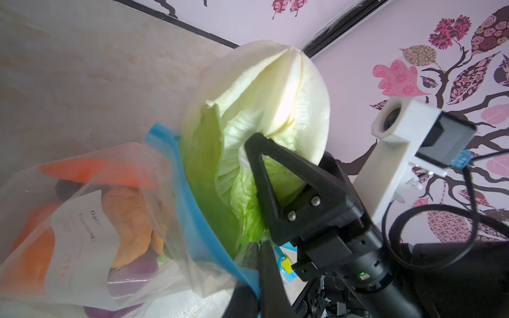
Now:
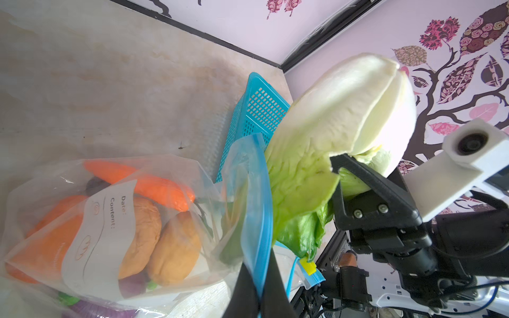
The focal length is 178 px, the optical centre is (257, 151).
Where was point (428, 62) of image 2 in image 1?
[437, 62]
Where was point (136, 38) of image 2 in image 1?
[143, 39]
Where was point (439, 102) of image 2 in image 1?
[449, 103]
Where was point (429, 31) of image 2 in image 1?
[439, 30]
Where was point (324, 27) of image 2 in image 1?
[330, 27]
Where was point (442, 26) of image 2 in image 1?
[452, 25]
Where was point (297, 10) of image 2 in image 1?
[302, 11]
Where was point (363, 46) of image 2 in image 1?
[370, 46]
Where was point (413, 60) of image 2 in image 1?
[422, 60]
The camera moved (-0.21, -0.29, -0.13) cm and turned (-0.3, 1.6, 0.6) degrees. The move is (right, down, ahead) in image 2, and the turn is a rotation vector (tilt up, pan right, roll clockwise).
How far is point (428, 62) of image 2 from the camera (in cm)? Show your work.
In image 1: (437, 62)
Lens distortion: small, but non-square pixels can throw off triangulation
Depth ≈ 56.5 cm
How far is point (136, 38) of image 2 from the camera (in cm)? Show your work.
In image 1: (143, 39)
Lens distortion: small, but non-square pixels can throw off triangulation
Depth ≈ 35.9 cm
